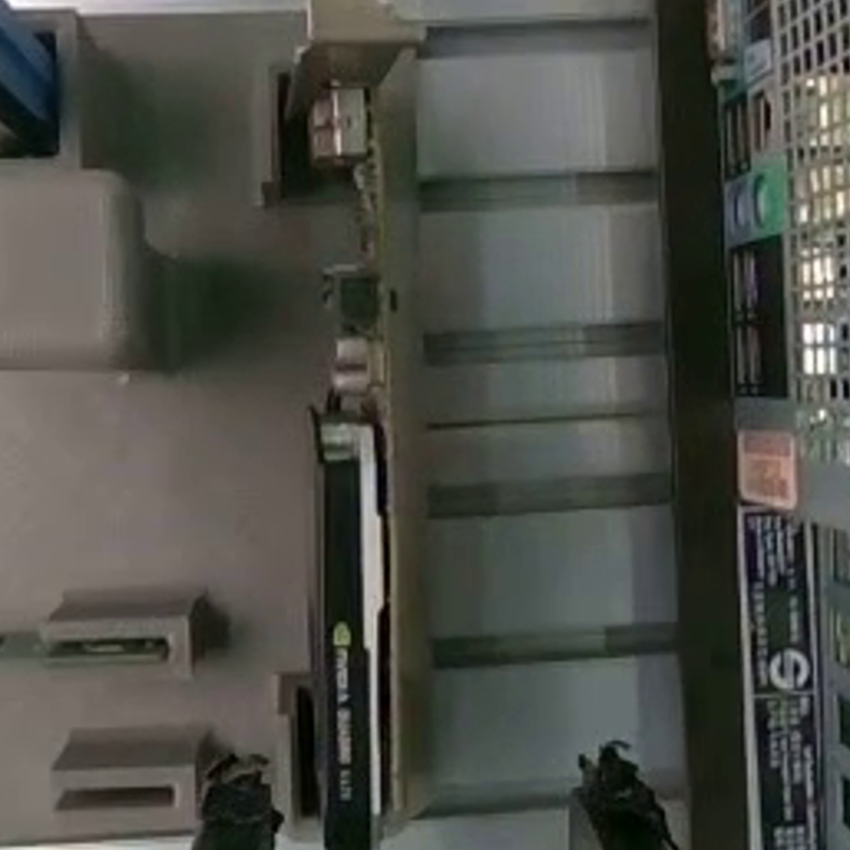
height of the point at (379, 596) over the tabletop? about 8.2cm
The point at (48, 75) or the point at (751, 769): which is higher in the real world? the point at (48, 75)
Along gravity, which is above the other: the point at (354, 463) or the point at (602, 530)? the point at (354, 463)
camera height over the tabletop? about 33.9cm
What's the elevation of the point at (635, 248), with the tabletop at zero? about 0.0cm
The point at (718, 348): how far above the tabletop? about 1.9cm
